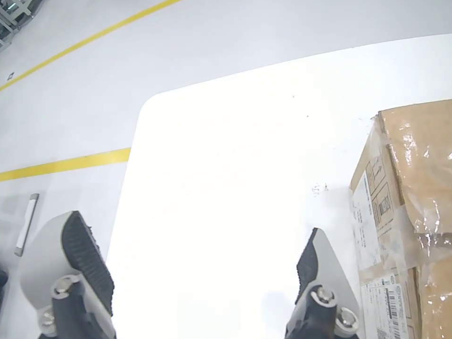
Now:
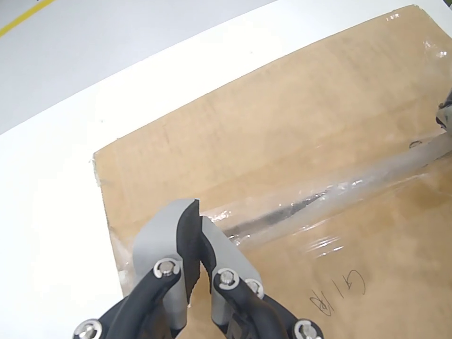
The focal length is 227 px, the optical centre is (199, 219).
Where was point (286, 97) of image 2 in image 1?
out of view
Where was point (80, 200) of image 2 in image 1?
[251, 164]
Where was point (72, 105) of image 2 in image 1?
[263, 75]
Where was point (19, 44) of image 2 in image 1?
[172, 20]
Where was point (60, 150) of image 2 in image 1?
[240, 113]
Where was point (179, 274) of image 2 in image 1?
moved
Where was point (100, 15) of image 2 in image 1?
[256, 6]
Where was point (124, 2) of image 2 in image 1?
out of view
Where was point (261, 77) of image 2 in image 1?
out of view
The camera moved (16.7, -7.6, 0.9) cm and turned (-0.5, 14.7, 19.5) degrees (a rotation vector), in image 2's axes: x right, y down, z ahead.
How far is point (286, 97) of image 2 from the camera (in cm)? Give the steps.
Match in image 1: out of view, so can't triangulate
Estimated depth ≈ 17.3 cm
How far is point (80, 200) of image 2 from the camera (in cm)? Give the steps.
Match in image 1: (251, 164)
Lens distortion: small
Corrected for the turn = (251, 164) rotated by (0.5, -14.7, -19.5) degrees = (172, 158)
Disparity in x = 172 - 80 = 92 px
Pixels from centre = 172 - 199 = -27 px
Depth = (focal length * move right - pixels from centre * move ahead) / disparity = (227 * 16.7 - (-27) * 0.9) / 92 = (3790.9 - (-24.3)) / 92 = 3815.2 / 92 = 41.5 cm
